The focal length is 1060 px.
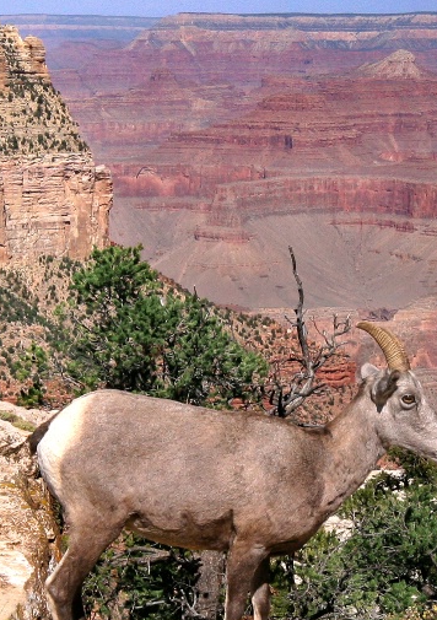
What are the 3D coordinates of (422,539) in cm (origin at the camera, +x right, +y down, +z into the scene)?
(268, 301, 1364)

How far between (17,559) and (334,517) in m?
19.2

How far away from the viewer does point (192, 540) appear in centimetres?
763

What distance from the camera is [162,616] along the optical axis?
1353cm

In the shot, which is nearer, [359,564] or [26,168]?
[359,564]

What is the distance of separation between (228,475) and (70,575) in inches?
51.9

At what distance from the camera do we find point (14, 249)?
56.1 meters

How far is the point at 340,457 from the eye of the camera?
798cm

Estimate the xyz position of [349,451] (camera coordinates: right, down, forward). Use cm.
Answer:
(100, 108, 800)

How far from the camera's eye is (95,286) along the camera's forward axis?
16.2m

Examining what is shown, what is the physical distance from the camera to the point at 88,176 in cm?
5797

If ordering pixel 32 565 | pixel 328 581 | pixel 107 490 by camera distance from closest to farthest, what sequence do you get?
pixel 107 490
pixel 32 565
pixel 328 581

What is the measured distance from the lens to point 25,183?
55.4 metres

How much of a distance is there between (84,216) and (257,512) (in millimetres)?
52360

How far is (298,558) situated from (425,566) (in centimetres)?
233

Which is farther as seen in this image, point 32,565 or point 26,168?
point 26,168

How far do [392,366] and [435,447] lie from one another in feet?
2.25

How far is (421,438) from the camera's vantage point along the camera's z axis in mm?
7843

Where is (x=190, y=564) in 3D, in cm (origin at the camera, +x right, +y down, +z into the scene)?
(-35, 319, 1315)

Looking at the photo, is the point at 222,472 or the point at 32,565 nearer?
the point at 222,472

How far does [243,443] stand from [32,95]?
53.8m

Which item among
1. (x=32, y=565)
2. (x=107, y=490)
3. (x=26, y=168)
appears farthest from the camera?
(x=26, y=168)

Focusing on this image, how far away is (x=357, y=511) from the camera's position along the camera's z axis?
57.4ft
